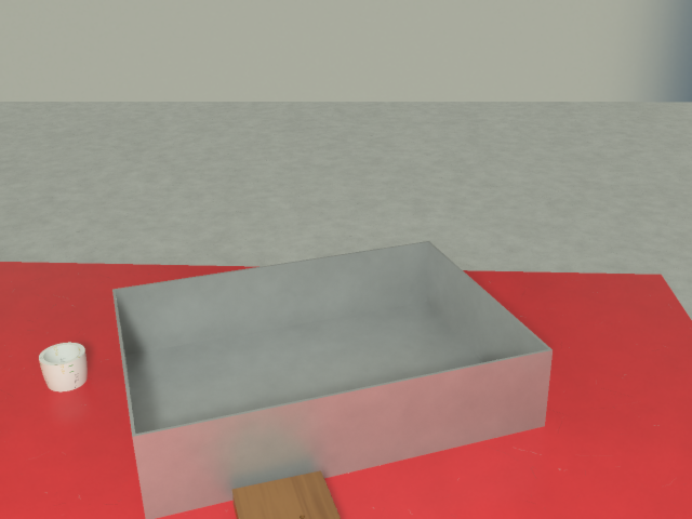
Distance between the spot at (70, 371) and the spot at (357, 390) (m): 0.340
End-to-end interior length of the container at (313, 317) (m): 0.379
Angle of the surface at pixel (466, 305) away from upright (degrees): 0
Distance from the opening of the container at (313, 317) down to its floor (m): 0.084
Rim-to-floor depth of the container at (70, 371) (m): 0.031
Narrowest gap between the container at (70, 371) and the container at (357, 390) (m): 0.038
